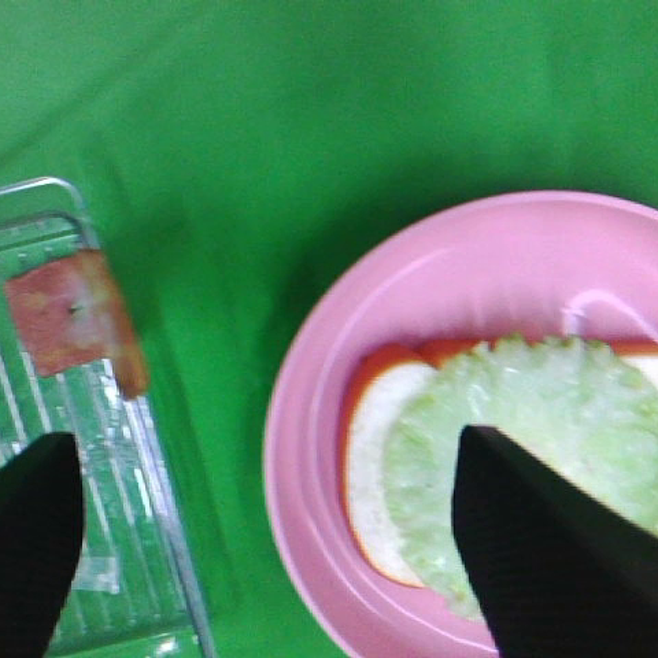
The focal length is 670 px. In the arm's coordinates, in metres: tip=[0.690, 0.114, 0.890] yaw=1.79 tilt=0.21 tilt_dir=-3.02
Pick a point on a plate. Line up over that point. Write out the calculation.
Plate: pixel (535, 263)
Spot straight below the gripper: (250, 318)
Offset right in the image ≈ 0.110 m
Offset up in the image ≈ 0.026 m
Image right, in the arm's axes = (cos(yaw), sin(yaw)) = (cos(1.79), sin(1.79)) = (-0.217, 0.976)
Image up, in the arm's axes = (-sin(yaw), cos(yaw)) = (-0.976, -0.217)
Move = offset right * image right + offset up * image up = 0.110 * (-0.217, 0.976) + 0.026 * (-0.976, -0.217) = (-0.049, 0.102) m
New position = tip + move = (0.690, 0.114) + (-0.049, 0.102) = (0.641, 0.216) m
Length of the move = sqrt((-0.049)^2 + 0.102^2) = 0.113 m
Lined up before moving (within 0.02 m)? 0.113 >= 0.02, so no
